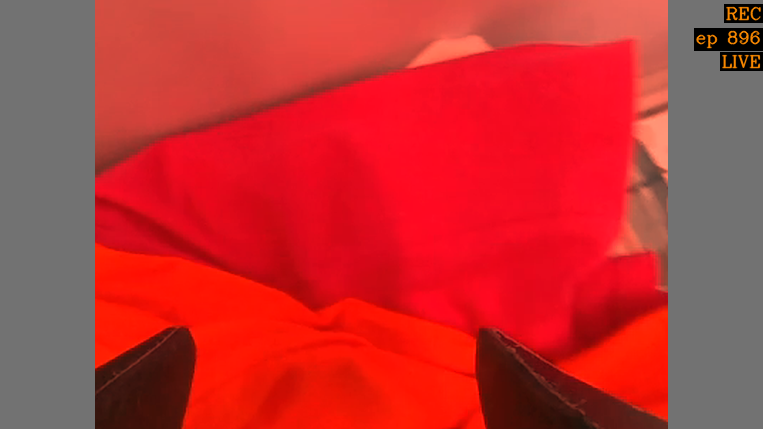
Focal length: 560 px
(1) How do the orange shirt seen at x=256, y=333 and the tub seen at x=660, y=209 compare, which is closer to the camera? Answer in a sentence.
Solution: The orange shirt is closer.
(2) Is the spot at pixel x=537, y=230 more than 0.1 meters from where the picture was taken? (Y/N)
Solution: Y.
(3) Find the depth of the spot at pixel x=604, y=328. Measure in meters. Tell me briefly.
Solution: 0.231 meters, roughly.
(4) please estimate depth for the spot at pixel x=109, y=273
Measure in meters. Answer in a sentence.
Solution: I'd estimate 0.196 meters.
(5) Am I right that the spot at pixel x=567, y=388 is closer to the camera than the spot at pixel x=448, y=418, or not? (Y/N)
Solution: Y.
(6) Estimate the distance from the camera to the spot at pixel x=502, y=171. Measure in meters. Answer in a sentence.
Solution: I'd estimate 0.228 meters.
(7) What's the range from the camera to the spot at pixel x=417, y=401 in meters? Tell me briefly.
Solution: Around 0.213 meters.
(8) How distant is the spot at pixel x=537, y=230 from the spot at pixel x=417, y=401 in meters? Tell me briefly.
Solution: Close to 0.082 meters.
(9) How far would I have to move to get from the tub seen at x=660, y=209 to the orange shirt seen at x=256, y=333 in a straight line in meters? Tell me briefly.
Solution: Around 0.190 meters, point to point.
